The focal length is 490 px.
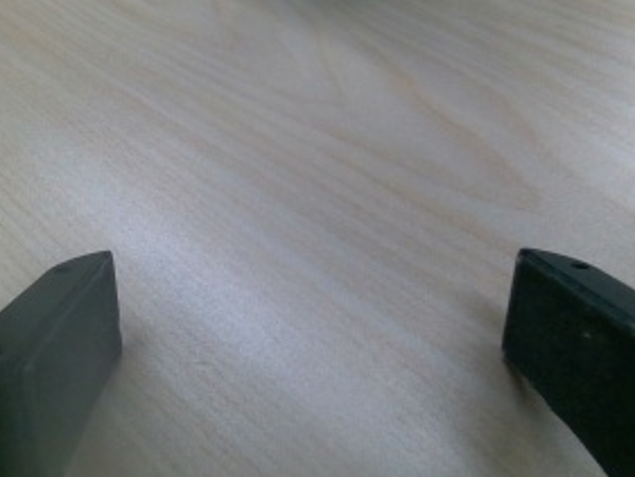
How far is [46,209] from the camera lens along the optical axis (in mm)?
115

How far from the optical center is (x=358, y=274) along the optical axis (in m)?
0.113

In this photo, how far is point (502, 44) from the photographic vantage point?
15.5 centimetres

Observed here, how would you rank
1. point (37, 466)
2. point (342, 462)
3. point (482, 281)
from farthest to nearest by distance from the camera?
point (482, 281) > point (342, 462) > point (37, 466)

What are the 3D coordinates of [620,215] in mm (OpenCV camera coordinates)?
(73, -5, 126)

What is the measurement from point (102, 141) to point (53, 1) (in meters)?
0.065

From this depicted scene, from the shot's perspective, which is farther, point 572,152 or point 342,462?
point 572,152

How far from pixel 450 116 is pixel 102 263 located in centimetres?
9.9

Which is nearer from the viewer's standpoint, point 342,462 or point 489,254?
point 342,462

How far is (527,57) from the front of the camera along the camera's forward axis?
152 mm

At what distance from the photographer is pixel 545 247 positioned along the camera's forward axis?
120 millimetres

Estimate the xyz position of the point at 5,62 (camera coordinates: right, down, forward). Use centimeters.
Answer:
(-9.3, -5.3, 13.8)

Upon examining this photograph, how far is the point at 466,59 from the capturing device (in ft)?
0.492

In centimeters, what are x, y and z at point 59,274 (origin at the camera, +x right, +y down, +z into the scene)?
(-4.3, 0.6, 7.8)

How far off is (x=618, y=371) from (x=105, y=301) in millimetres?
79

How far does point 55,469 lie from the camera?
2.52 inches

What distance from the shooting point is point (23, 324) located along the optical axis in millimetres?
64

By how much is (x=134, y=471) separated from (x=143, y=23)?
0.128 metres

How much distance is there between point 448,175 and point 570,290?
5.6cm

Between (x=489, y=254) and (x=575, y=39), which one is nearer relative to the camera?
(x=489, y=254)

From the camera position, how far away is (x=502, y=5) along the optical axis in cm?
16.4

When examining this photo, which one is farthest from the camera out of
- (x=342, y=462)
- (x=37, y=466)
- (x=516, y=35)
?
(x=516, y=35)

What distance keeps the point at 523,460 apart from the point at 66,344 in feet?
0.280
